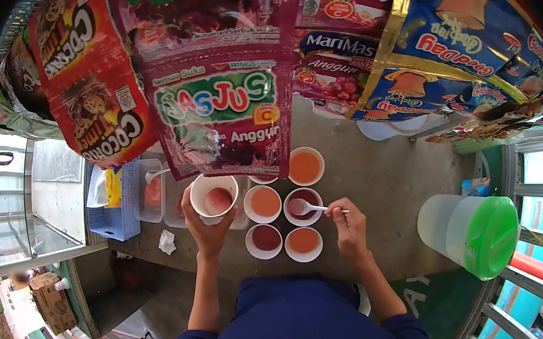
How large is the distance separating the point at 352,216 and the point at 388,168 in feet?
0.746

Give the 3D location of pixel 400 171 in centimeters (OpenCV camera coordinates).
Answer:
(32.6, 0.0, 44.2)

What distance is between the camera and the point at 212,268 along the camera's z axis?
12.65 inches

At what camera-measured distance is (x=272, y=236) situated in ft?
1.609

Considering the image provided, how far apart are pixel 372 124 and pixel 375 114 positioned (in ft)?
0.619

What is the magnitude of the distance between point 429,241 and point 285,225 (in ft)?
1.218

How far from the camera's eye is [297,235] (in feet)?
1.974

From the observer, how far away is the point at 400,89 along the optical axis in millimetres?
118

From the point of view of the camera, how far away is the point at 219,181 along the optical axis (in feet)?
1.148

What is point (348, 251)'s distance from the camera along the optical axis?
29.8cm

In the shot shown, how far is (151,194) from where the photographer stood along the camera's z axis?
51.4 cm

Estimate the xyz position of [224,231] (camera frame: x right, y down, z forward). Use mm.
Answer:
(-78, 103, 322)

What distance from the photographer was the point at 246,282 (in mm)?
452

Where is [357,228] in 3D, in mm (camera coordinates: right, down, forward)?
(140, 94, 302)

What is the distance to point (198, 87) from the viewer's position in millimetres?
84
